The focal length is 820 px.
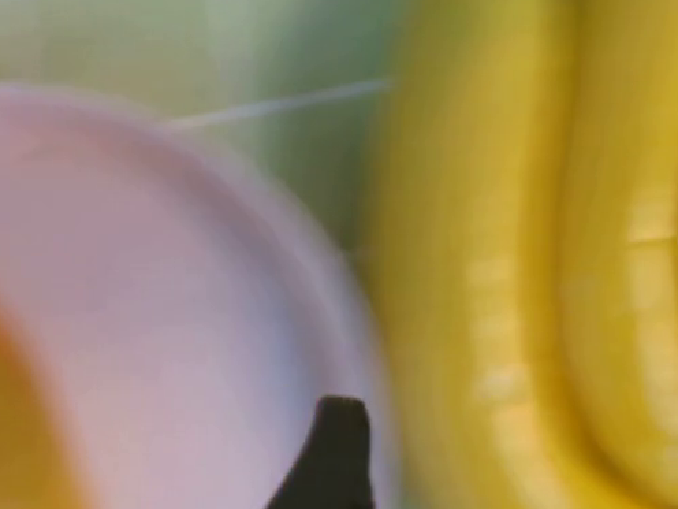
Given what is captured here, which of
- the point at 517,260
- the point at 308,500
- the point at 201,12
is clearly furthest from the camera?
the point at 201,12

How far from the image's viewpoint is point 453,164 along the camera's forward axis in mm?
182

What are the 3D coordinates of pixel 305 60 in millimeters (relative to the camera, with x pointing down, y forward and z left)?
(-49, 212, 9)

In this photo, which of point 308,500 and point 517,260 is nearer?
point 308,500

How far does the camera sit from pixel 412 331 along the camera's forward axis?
0.19m

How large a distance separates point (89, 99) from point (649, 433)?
0.15m

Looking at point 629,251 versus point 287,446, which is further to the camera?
point 287,446

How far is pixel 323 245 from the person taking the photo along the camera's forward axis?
0.701 feet

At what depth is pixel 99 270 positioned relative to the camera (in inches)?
8.07

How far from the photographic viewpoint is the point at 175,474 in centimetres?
21.2

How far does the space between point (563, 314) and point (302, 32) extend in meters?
0.10

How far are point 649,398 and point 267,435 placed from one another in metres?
0.09

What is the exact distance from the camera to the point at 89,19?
20.3 centimetres

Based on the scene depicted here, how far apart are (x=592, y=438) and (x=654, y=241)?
4.9 centimetres

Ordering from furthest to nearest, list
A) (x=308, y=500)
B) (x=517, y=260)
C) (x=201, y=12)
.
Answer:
(x=201, y=12), (x=517, y=260), (x=308, y=500)

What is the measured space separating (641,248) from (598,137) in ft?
0.09

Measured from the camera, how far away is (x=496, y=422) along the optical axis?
0.19 metres

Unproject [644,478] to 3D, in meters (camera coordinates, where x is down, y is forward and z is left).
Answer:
(0.054, 0.199, -0.073)

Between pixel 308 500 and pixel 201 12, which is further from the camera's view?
pixel 201 12

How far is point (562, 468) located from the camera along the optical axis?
7.57 inches

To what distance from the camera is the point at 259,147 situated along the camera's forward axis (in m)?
0.21

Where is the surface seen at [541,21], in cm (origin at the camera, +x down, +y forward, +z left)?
(-5.1, 18.7, -4.4)

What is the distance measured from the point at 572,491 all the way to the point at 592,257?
0.178 ft
